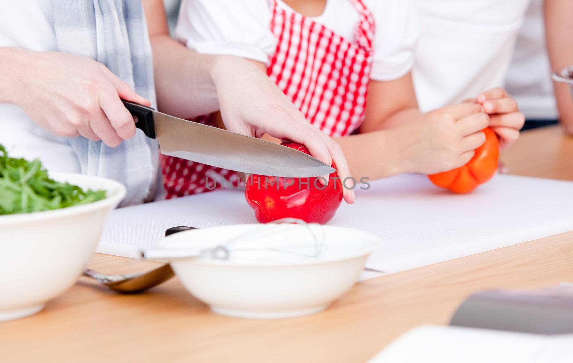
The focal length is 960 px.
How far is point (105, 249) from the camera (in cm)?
88.7
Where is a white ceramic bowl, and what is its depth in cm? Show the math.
Pixel: (271, 270)
Edge pixels: (175, 272), (364, 263)
Apparent size = √((364 − 175)² + (272 − 263)²) = 189 px
Real size ≈ 13.8 cm
Distance from the camera = focal length × real size ÷ apparent size = 960 × 13.8 ÷ 189 = 70.1 cm
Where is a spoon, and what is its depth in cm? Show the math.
Pixel: (137, 278)
Edge pixels: (107, 287), (194, 227)
Apparent size = √((194 − 107)² + (287 − 227)²) = 106 px
Real size ≈ 8.3 cm
Distance from the camera = focal length × real size ÷ apparent size = 960 × 8.3 ÷ 106 = 75.2 cm
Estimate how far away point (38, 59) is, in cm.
96.1
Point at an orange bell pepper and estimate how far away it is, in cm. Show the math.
Pixel: (472, 167)
Edge pixels: (447, 188), (498, 146)
Apparent size = √((498 − 447)² + (188 − 146)²) = 66 px
Real size ≈ 7.8 cm
Distance from the camera = focal length × real size ÷ apparent size = 960 × 7.8 ÷ 66 = 113.5 cm
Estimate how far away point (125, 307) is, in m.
0.740
